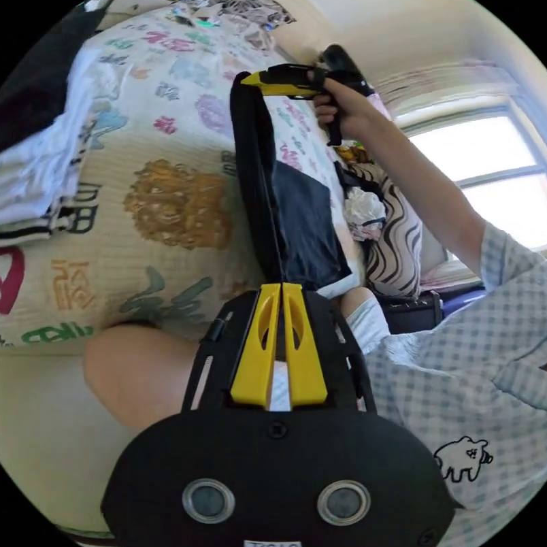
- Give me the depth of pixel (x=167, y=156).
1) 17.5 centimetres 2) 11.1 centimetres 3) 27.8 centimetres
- 3)
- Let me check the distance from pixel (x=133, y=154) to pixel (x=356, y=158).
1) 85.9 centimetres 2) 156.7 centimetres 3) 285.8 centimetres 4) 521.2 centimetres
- 2)
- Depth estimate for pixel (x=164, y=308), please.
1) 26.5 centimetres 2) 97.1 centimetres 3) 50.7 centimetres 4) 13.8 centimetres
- 1)
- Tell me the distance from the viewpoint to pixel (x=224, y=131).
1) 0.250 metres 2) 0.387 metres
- 2)
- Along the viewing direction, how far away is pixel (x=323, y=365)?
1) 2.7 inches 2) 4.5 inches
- 1)
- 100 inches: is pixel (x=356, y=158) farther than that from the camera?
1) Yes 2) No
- 2)
